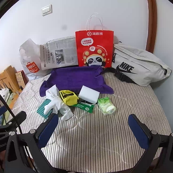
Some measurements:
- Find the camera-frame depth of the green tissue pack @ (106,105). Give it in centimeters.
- Its depth is about 30.8 centimeters.
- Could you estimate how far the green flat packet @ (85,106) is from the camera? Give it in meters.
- Somewhere near 0.331 meters.
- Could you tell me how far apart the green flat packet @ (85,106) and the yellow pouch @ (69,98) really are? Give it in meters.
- I'd say 0.075 meters.
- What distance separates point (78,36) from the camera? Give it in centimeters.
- Point (78,36) sits about 43.4 centimeters away.
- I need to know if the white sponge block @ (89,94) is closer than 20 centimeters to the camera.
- No
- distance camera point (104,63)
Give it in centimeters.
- Roughly 52.6 centimeters.
